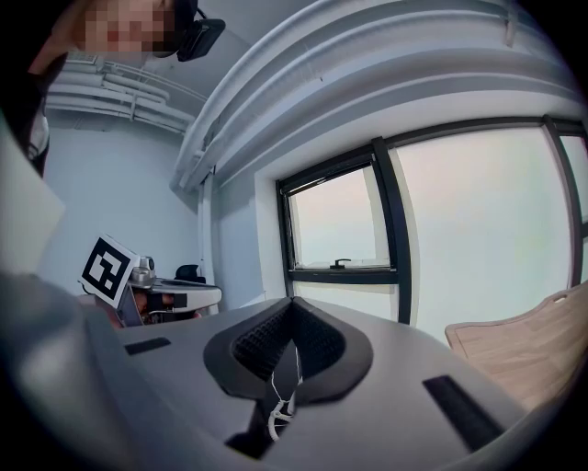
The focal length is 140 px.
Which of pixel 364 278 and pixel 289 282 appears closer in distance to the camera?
pixel 364 278

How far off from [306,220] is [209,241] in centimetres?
102.5

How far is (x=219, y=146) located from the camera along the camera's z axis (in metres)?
0.94

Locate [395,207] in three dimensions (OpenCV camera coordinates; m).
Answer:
(0.600, -0.151, 0.714)

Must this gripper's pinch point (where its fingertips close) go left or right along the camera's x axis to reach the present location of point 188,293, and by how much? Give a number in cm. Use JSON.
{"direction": "left", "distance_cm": 12.4}

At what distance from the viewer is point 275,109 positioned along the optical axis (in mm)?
732

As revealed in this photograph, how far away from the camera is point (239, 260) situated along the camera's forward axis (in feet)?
4.07

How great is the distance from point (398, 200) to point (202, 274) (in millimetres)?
1844

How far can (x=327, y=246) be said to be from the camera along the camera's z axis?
1107 millimetres

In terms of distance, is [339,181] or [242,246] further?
[242,246]

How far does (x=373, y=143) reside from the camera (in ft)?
2.54

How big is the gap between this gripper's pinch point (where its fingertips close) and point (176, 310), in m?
0.14

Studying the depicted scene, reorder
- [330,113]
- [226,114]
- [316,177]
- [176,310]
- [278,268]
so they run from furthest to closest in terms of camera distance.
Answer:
[226,114]
[278,268]
[316,177]
[330,113]
[176,310]

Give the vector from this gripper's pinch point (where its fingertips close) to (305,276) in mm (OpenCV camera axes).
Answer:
(100, 319, 1045)

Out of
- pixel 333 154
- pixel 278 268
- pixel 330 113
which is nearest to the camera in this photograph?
pixel 330 113

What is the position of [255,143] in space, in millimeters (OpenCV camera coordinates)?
(-331, -761, 1050)

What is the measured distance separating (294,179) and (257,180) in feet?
1.10

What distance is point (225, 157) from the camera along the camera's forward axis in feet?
3.92

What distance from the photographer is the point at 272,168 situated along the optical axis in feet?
3.56

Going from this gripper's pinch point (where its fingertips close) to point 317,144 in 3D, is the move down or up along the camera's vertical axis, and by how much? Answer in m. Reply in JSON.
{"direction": "up", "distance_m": 0.644}

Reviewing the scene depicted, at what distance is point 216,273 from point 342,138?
184.0cm

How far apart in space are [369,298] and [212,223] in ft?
5.85

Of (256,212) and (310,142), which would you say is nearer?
(310,142)

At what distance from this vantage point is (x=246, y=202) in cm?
118.1

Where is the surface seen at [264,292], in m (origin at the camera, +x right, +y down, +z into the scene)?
(-0.218, 0.432, 0.938)

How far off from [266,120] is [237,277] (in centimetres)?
135.9

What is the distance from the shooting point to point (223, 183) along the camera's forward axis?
5.020ft
